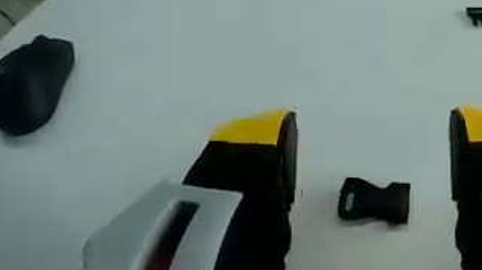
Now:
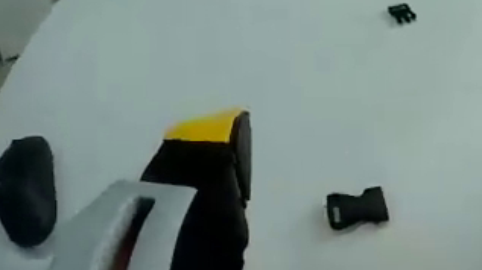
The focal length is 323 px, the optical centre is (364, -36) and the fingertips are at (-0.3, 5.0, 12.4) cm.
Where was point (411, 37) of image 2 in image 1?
[481, 44]
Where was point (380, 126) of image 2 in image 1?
[428, 124]
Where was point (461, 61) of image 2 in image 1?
out of view
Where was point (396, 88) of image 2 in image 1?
[453, 91]
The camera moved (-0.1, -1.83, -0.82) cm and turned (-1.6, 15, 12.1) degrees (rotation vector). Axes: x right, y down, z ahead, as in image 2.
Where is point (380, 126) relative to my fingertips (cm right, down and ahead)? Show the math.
Match in image 1: (428, 124)
Lens distortion: too large to triangulate
Depth ~ 18.1 cm
Right of the camera ~ 1.0 cm
Down from the camera ~ 10.0 cm
Offset = (right, down, depth) - fingertips = (1.0, 10.0, 18.1) - (-0.3, 5.0, 12.4) = (1.3, 5.0, 5.7) cm
If I closed now, would that point be between the fingertips? no
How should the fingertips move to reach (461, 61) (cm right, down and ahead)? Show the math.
Match in image 1: out of view, so can't triangulate
Depth ~ 23.1 cm
Right of the camera ~ 7.4 cm
Down from the camera ~ 7.4 cm
Offset = (right, down, depth) - fingertips = (7.4, 7.4, 23.1) - (-0.3, 5.0, 12.4) = (7.7, 2.4, 10.7) cm
If I closed now, would that point be between the fingertips? no
